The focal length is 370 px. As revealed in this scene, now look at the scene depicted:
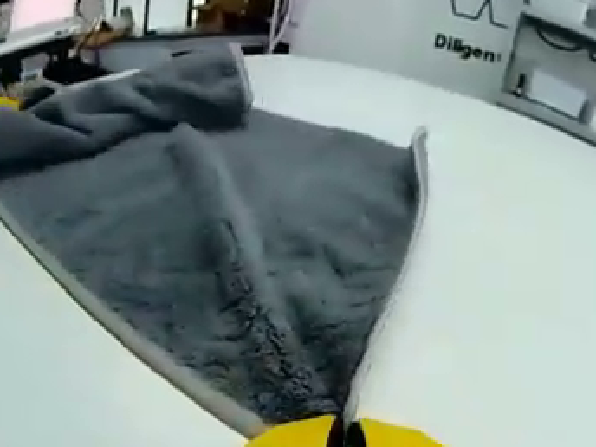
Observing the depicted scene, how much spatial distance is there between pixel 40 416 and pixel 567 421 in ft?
0.701

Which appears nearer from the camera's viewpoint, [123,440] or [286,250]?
[123,440]

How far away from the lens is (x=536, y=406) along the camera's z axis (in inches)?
4.55

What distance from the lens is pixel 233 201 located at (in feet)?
0.751

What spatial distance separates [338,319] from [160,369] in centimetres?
7.9

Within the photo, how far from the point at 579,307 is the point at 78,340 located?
27.3cm

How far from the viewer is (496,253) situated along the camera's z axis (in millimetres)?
215

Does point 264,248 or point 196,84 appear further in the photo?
point 196,84

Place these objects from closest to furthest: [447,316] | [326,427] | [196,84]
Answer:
[326,427], [447,316], [196,84]

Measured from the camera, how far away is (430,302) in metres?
0.170

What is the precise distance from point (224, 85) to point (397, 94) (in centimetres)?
47.4

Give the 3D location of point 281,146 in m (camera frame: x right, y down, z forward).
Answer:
(-0.015, -0.069, 0.324)

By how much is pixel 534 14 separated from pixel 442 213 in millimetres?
2107

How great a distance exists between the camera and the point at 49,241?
7.62 inches

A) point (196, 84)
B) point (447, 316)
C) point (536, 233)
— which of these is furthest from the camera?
point (196, 84)

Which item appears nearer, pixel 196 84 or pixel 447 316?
pixel 447 316

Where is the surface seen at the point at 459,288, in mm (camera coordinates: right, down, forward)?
(87, 34, 182)

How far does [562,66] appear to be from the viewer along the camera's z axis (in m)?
1.875

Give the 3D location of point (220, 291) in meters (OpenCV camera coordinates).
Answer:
(-0.036, 0.032, 0.167)

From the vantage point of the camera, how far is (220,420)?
0.112 metres

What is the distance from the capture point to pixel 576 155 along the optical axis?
1.906 feet

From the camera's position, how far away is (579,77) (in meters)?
1.825

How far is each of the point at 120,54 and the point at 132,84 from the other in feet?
8.468
